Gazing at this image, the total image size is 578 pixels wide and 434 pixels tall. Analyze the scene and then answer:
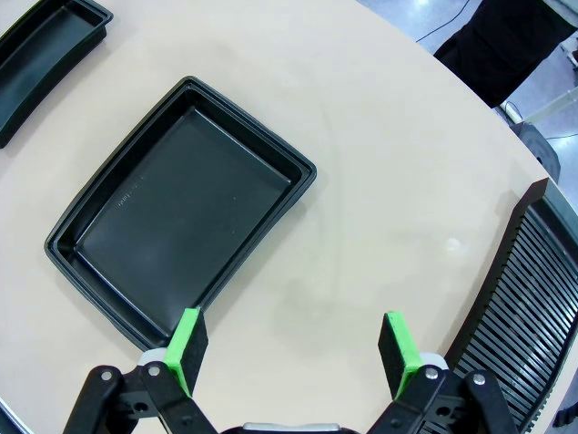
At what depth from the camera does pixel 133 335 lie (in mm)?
208

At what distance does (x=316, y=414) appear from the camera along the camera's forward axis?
24.7 centimetres

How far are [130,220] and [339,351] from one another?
0.210 m

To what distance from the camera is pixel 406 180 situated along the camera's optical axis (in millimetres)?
301

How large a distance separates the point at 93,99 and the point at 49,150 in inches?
2.61

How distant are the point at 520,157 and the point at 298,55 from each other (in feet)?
0.982

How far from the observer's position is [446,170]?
312 millimetres

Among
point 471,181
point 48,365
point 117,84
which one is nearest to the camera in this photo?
point 48,365

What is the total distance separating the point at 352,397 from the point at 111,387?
23.6cm

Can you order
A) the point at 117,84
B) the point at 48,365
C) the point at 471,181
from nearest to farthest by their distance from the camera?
1. the point at 48,365
2. the point at 117,84
3. the point at 471,181

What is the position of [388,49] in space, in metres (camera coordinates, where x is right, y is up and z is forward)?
(0.114, 0.194, 0.332)

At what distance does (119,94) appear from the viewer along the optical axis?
274mm

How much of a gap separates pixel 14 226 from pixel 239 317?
236 mm

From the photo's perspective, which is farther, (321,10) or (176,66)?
(321,10)

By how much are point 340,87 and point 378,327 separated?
0.233 m

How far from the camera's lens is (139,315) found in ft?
0.770

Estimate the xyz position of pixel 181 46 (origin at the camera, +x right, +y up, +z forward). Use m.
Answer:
(-0.110, 0.176, 0.293)

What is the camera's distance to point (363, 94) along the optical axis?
0.313 m

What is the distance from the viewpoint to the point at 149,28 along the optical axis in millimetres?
292

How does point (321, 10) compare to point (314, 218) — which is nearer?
point (314, 218)

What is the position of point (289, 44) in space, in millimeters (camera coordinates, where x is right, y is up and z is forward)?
(1, 182, 312)

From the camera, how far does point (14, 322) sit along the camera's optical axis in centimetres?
21.6

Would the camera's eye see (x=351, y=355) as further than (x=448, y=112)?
No
